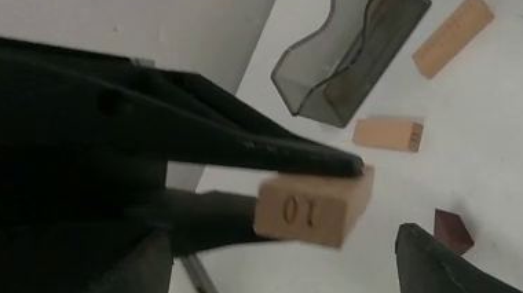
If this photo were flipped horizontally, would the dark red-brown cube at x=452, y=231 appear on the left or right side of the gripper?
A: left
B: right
A
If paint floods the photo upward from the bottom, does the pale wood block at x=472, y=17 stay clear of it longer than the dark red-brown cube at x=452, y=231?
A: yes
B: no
A
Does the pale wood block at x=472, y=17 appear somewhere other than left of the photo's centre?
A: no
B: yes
B
